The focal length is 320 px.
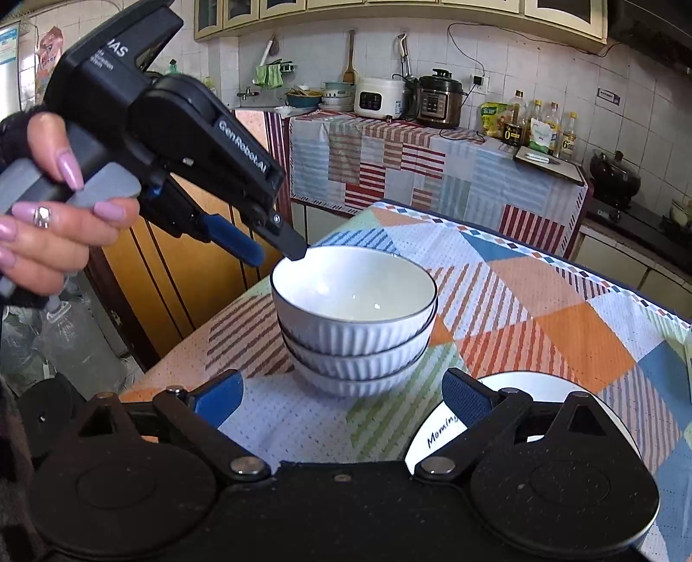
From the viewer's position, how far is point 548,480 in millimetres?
45

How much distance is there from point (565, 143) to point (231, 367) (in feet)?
5.154

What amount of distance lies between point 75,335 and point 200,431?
4.025 ft

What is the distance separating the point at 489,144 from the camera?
1098 millimetres

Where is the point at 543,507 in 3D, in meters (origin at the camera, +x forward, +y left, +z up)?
(0.039, -0.035, -0.036)

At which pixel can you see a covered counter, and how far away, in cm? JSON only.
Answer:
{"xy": [433, 164], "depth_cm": 115.8}

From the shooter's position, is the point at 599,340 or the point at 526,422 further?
the point at 599,340

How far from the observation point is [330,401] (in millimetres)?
267

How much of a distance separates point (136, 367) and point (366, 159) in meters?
1.355

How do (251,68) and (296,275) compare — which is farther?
(251,68)

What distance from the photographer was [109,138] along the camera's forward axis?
106mm

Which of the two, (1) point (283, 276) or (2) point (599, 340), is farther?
(2) point (599, 340)

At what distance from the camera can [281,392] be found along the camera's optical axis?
27.3 cm

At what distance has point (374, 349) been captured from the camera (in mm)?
196

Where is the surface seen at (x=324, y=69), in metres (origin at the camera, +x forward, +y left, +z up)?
(1.532, 0.095, 1.349)

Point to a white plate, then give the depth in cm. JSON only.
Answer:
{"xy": [437, 437], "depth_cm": 19.6}

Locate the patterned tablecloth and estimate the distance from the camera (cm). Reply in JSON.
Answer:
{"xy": [541, 302], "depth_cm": 36.8}

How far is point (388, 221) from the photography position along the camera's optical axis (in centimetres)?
52.4

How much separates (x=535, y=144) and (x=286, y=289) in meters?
1.421

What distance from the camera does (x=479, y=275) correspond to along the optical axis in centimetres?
41.1
